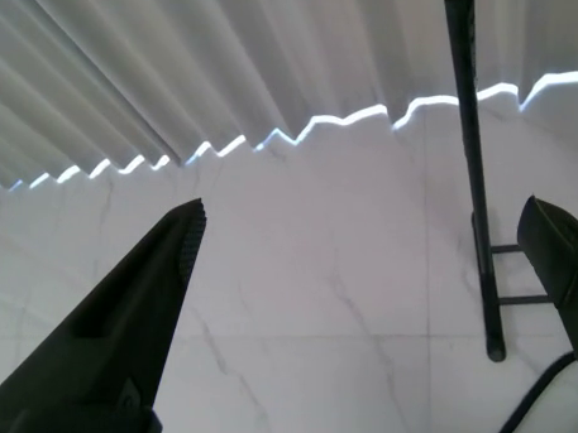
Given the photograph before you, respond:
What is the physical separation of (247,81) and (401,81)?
51.9 centimetres

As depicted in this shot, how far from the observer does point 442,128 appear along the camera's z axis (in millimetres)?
1304

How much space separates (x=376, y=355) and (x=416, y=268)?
25.5 cm

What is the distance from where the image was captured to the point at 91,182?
1936 millimetres

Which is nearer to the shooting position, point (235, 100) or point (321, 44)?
point (321, 44)

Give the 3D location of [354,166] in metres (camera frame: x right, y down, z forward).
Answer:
(0.222, -0.170, 1.366)

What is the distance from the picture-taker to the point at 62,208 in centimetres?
190.4

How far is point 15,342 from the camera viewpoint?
1.556 m

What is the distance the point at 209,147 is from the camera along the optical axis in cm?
172.0

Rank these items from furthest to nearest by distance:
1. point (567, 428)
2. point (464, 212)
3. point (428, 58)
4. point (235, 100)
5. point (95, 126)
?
1. point (95, 126)
2. point (235, 100)
3. point (428, 58)
4. point (464, 212)
5. point (567, 428)

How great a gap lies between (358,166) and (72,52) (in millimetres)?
1001

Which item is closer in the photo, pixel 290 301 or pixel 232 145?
pixel 290 301

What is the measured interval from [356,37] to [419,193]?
510 mm

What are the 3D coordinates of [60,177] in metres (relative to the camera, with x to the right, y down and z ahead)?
(-1.080, -0.186, 2.052)

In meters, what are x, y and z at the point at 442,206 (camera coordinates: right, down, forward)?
(0.441, -0.030, 1.149)

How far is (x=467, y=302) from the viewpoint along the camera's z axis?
3.170 feet

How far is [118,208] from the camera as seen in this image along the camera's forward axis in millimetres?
1751

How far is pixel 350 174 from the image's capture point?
1354 millimetres

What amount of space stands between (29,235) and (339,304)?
1.491 m

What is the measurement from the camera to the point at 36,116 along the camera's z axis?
1.768 m

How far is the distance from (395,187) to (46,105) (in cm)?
139.7

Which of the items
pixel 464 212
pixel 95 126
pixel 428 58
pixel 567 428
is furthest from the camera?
pixel 95 126

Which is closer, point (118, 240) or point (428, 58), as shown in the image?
point (428, 58)
